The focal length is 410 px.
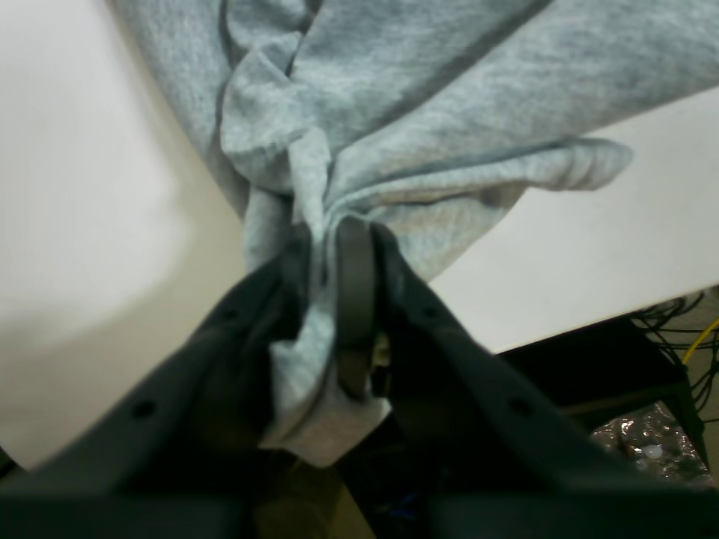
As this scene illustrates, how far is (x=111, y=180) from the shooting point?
0.670ft

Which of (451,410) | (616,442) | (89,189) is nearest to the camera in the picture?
(451,410)

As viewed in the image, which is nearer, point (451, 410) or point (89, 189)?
point (451, 410)

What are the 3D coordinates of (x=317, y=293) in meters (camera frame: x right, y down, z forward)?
(-0.011, 0.006, 0.102)

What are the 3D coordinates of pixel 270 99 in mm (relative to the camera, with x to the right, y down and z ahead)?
(-31, -58, 138)

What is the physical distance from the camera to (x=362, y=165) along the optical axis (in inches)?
4.97

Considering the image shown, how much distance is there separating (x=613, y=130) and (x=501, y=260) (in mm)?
62

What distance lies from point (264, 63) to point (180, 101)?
0.140 feet

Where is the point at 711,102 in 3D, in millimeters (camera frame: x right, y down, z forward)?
(120, -57, 144)

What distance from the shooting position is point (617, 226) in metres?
0.164

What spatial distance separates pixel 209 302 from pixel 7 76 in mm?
153

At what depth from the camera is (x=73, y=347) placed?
25.3cm

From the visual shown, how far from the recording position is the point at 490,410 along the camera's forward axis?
0.061 metres

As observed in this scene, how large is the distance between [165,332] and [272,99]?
0.520ft

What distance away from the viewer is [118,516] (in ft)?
0.125

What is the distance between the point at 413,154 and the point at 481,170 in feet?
0.071

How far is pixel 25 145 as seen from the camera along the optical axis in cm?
20.8

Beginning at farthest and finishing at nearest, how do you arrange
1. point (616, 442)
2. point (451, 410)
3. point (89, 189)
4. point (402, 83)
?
point (616, 442) → point (89, 189) → point (402, 83) → point (451, 410)

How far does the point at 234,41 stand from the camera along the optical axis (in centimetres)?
15.0

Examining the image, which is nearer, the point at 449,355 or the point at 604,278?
the point at 449,355

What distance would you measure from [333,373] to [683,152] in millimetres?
149

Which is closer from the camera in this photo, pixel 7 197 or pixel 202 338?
pixel 202 338

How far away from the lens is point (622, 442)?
470 millimetres
